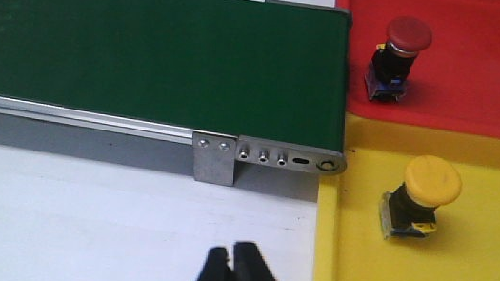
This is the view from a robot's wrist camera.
Reading this image like a line of Arabic text, which would you reach first, the metal bracket at pixel (x=213, y=150) or the red cap at pixel (x=410, y=35)?
the red cap
Which side of the metal bracket at pixel (x=213, y=150), right or left from the camera's view, can a gripper come in from sideways with no risk of bumping the red cap at pixel (x=410, y=35)?
left
Suppose the image is mirrored top-to-bottom; is the metal bracket at pixel (x=213, y=150) then positioned higher in it than the red cap at pixel (x=410, y=35)?
yes
